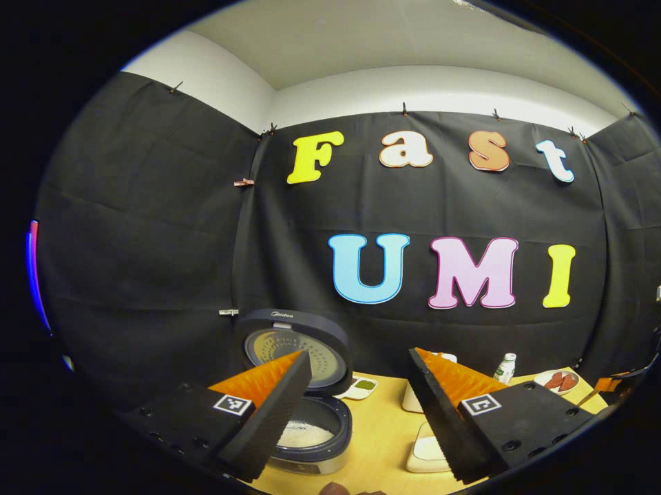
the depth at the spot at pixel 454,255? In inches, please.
about 29.3 inches
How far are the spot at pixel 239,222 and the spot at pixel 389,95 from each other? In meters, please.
about 1.182 meters
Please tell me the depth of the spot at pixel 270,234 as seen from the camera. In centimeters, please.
about 105.7 centimeters
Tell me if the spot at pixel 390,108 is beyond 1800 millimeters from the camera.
no
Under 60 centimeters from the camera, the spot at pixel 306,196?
no
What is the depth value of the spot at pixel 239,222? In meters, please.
about 1.114 meters
